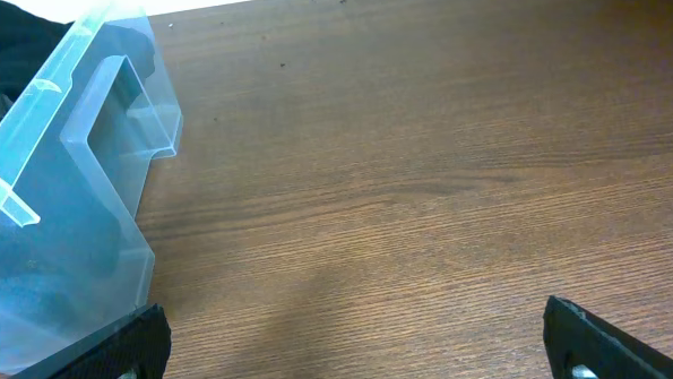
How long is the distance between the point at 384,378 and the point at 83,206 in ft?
0.60

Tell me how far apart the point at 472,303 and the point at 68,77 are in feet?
0.79

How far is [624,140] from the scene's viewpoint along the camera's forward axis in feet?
0.96

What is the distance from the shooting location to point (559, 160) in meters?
0.29

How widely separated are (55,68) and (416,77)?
30.1 centimetres

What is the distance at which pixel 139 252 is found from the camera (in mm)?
244

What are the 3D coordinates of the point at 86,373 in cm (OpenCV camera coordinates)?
(-4.7, 3.5, 6.9)

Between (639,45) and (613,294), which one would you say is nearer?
(613,294)

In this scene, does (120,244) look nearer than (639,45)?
Yes

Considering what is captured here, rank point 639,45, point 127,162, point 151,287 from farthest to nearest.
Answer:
point 639,45, point 127,162, point 151,287

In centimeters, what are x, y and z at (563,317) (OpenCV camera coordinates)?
(5.3, 3.0, 8.3)

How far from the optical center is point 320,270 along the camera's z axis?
0.788 feet

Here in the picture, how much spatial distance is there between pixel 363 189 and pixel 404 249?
0.197ft

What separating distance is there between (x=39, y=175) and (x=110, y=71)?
0.10 m

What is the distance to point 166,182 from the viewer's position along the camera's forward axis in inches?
12.00

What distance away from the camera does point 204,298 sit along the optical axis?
0.768ft

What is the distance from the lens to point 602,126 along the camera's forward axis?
0.31 m

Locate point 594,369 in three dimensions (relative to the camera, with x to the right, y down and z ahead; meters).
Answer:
(0.052, 0.036, 0.073)

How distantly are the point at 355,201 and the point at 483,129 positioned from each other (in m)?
0.14

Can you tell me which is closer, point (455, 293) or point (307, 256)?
point (455, 293)

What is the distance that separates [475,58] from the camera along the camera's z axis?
1.280 feet

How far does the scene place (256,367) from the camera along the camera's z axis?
20.4 centimetres

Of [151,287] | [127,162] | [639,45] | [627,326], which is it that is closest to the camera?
[627,326]
